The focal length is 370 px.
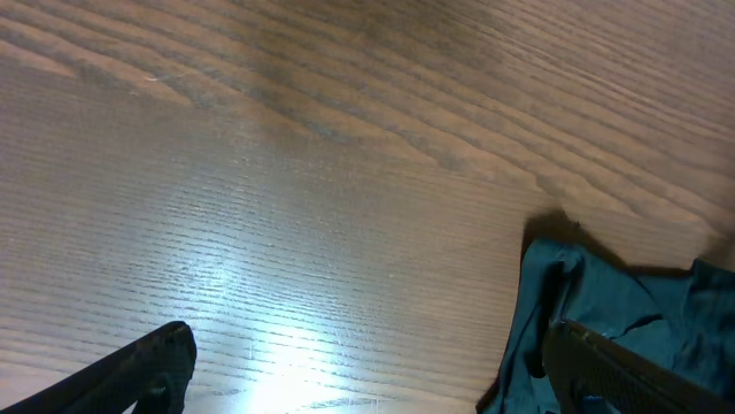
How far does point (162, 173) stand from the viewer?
0.737 ft

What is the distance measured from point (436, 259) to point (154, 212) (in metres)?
0.19

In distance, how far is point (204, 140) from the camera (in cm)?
22.6

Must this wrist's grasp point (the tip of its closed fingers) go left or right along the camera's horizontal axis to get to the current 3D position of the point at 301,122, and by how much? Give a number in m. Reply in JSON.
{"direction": "left", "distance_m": 0.042}

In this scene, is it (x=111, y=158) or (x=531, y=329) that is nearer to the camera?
(x=111, y=158)

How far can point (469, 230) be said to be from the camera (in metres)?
0.27

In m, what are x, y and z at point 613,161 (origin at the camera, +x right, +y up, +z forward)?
(0.192, 0.036, 0.291)

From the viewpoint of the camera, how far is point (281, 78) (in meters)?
0.23

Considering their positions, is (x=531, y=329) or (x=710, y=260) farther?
(x=710, y=260)

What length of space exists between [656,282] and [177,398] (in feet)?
1.23

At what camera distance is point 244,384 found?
0.26m

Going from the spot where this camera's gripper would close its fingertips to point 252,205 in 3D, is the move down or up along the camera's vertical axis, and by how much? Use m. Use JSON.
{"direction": "up", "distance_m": 0.035}

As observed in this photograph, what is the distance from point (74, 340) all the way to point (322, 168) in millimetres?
189

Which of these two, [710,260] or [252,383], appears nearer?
[252,383]

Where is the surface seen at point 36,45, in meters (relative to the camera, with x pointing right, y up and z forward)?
(-0.181, 0.088, 0.200)

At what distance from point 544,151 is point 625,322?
0.17 metres

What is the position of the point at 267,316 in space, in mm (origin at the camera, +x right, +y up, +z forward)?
(-70, -74, 254)

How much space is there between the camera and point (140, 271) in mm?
232

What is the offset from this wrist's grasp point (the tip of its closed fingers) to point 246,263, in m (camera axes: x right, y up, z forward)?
(-0.080, -0.003, 0.149)

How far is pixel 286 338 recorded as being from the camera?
0.852ft

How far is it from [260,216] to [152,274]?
0.249ft

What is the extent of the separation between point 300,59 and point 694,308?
0.40m

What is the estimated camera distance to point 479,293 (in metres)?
0.29

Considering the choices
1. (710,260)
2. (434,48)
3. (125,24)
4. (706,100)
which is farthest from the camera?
(710,260)

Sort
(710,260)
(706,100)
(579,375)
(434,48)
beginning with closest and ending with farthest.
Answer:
1. (579,375)
2. (434,48)
3. (706,100)
4. (710,260)

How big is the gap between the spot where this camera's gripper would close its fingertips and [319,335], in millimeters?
182

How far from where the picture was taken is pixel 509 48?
0.842 feet
